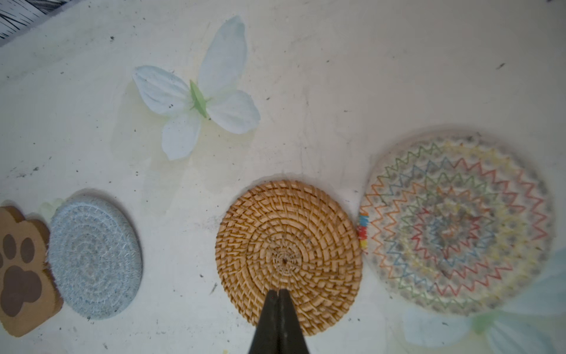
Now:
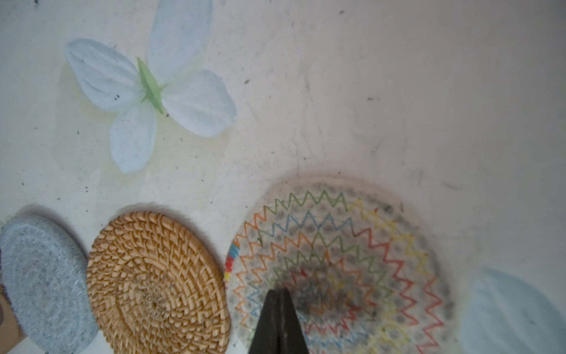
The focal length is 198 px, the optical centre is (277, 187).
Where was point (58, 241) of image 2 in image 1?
[108, 215]
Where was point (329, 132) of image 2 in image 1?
[321, 131]
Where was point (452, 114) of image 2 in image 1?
[391, 121]
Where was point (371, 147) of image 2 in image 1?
[346, 140]
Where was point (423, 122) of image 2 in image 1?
[375, 125]
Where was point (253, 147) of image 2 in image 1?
[270, 141]
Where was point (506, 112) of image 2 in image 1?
[419, 120]
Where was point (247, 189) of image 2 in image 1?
[266, 169]
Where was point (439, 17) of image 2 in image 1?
[381, 68]
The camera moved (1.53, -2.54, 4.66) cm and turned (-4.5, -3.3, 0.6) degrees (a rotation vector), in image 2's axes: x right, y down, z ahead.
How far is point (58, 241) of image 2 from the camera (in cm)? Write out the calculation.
Match in image 1: (108, 215)
Lens distortion: small
Corrected for the turn = (108, 215) rotated by (4.5, 3.3, -0.6) degrees = (128, 200)
Shift in x = 128 - 58 = 70 px
Pixels from centre = 128 - 277 = -149 px
Depth = (focal length * move right - pixels from centre * move ahead) / shift = (198 * 1.53 - (-149) * 4.66) / 70 = (302.94 - (-694.34)) / 70 = 997.28 / 70 = 14.2 cm
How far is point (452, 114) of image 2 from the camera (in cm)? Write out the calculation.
Match in image 1: (391, 121)
Lens distortion: small
Corrected for the turn = (391, 121) rotated by (4.5, 3.3, -0.6) degrees = (410, 99)
Shift in x = 410 - 452 = -42 px
Pixels from centre = 410 - 277 = 133 px
Depth = (focal length * move right - pixels from centre * move ahead) / shift = (198 * 1.53 - 133 * 4.66) / (-42) = (302.94 - 619.78) / (-42) = -316.84 / (-42) = 7.5 cm
